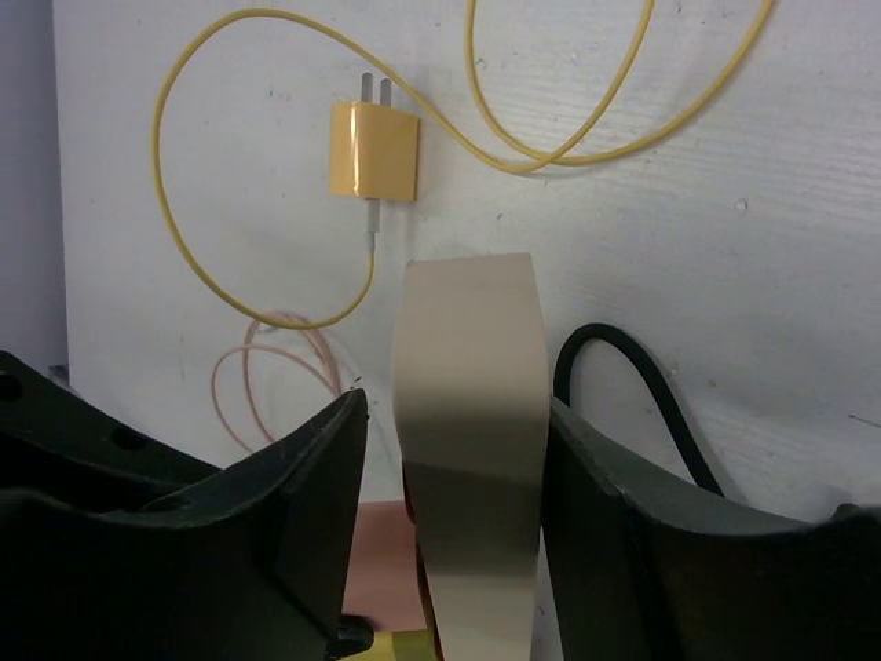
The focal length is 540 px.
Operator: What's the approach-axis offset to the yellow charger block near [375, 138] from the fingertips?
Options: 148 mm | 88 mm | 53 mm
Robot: 148 mm
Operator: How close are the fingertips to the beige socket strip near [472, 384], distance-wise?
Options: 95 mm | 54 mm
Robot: 54 mm
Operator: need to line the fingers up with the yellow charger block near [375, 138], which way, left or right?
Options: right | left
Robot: left
